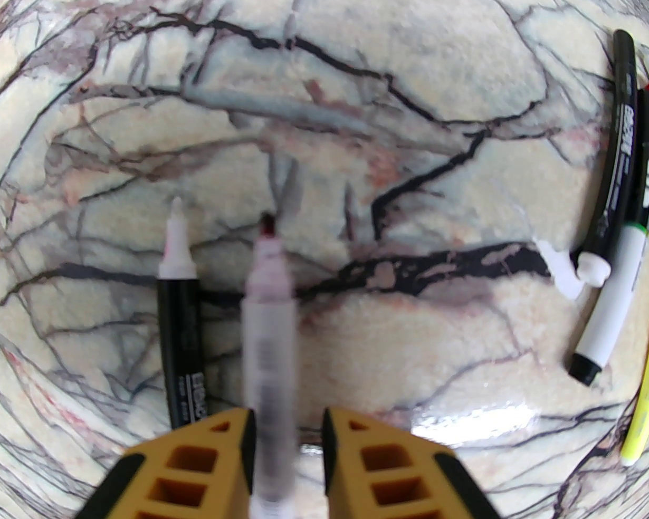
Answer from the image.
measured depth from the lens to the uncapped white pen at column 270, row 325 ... 0.098 m.
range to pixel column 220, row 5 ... 0.114 m.
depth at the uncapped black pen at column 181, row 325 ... 0.101 m.
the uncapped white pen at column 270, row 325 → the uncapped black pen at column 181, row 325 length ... 0.029 m.
